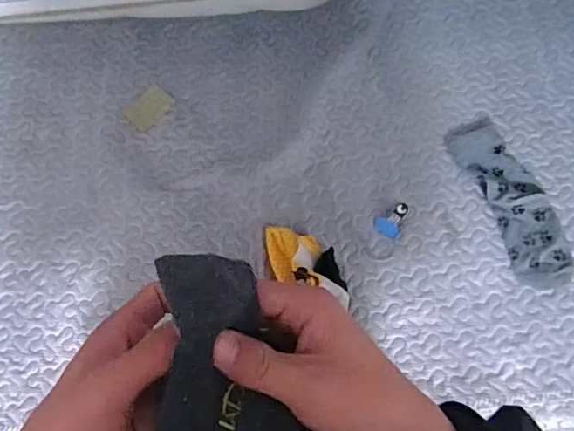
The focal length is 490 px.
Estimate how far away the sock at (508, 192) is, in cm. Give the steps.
Edge pixels: (468, 122), (559, 286)
Real size ≈ 27.4 cm
Apparent size = √((559 - 468)² + (286 - 122)²) = 188 px
Distance from the camera = focal length × real size / apparent size = 490 × 27.4 / 188 = 71.4 cm
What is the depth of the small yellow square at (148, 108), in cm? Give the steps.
Edge pixels: (130, 125), (168, 93)
Real size ≈ 7.9 cm
Apparent size = √((168 - 130)² + (125 - 93)²) = 50 px
Distance from the camera = focal length × real size / apparent size = 490 × 7.9 / 50 = 77.4 cm
